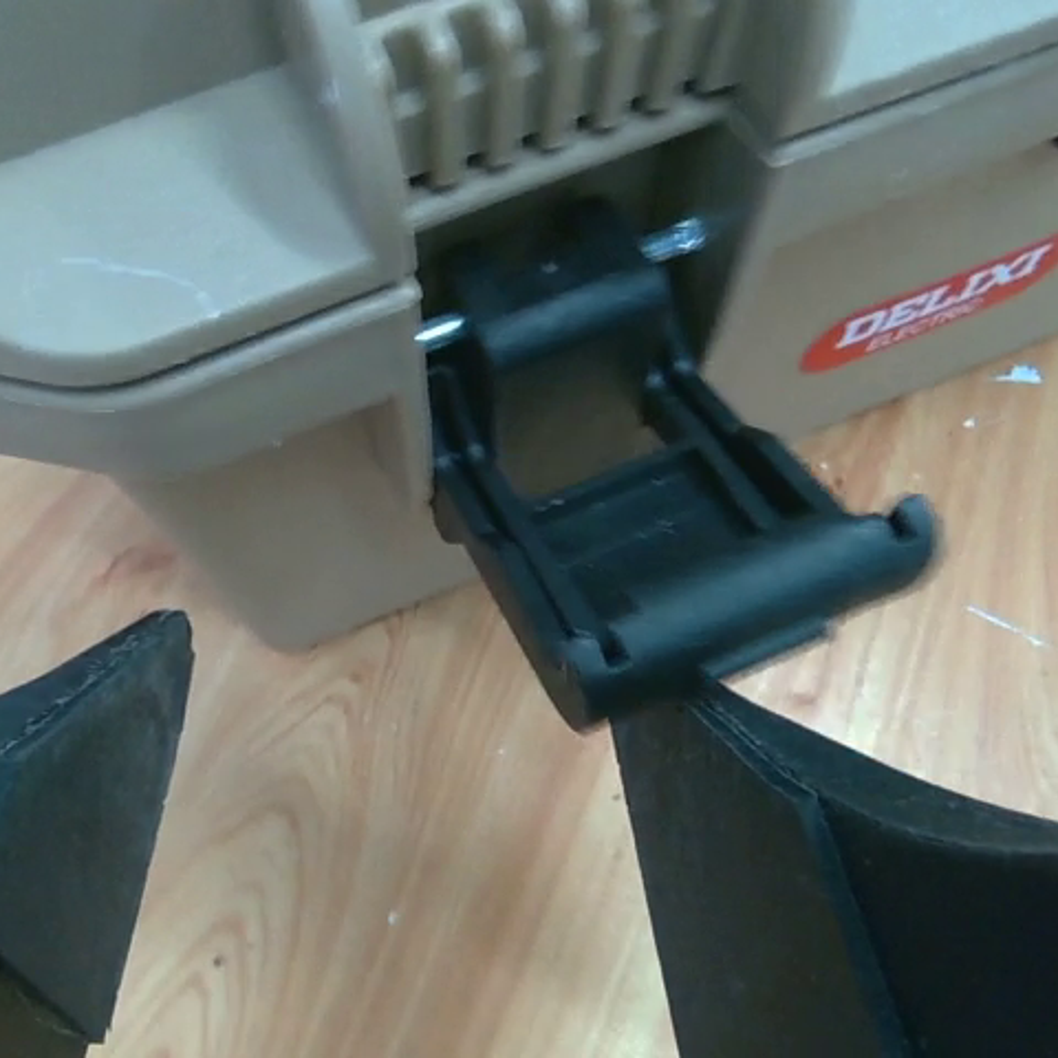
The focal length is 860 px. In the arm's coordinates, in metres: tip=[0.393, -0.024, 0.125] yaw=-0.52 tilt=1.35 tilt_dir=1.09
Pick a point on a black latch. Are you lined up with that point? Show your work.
Black latch: at (675, 532)
Where the gripper would land if lowered vertically: (457, 776)
Gap right in the image ≈ 0.045 m
Gap up in the image ≈ 0.007 m
Image right, in the arm's axes = (cos(yaw), sin(yaw)) = (cos(-0.52), sin(-0.52)) = (0.868, -0.497)
Image up, in the arm's axes = (-sin(yaw), cos(yaw)) = (0.497, 0.868)
Move = gap right * image right + gap up * image up = 0.045 * (0.868, -0.497) + 0.007 * (0.497, 0.868) = (0.043, -0.016) m
Goal = tip + move = (0.393, -0.024) + (0.043, -0.016) = (0.436, -0.040) m
Length of the move = sqrt(0.043^2 + (-0.016)^2) = 0.046 m
Lined up (within 0.02 m)? 0.046 >= 0.02, so no
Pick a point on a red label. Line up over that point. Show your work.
Red label: at (940, 300)
Where the gripper would land if lowered vertically: (457, 776)
Gap right in the image ≈ 0.133 m
Gap up in the image ≈ 0.108 m
Image right, in the arm's axes = (cos(yaw), sin(yaw)) = (cos(-0.52), sin(-0.52)) = (0.868, -0.497)
Image up, in the arm's axes = (-sin(yaw), cos(yaw)) = (0.497, 0.868)
Move = gap right * image right + gap up * image up = 0.133 * (0.868, -0.497) + 0.108 * (0.497, 0.868) = (0.169, 0.028) m
Goal = tip + move = (0.393, -0.024) + (0.169, 0.028) = (0.562, 0.004) m
Length of the move = sqrt(0.169^2 + 0.028^2) = 0.171 m
Lined up before moving (within 0.02 m)? 0.171 >= 0.02, so no
